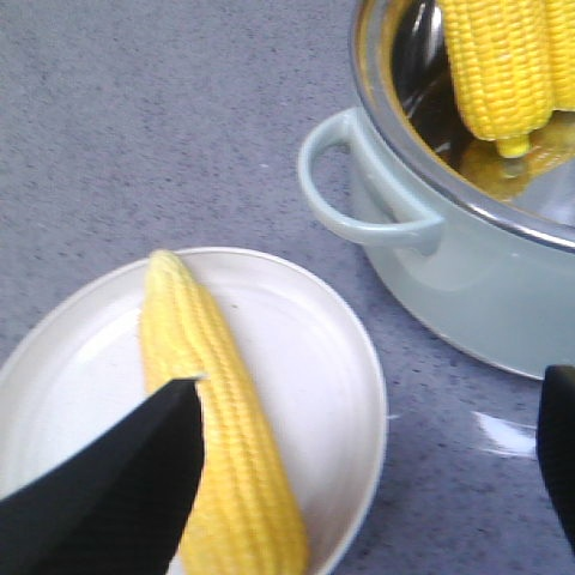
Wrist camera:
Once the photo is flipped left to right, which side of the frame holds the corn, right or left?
left
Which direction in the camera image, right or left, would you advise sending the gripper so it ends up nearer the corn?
right
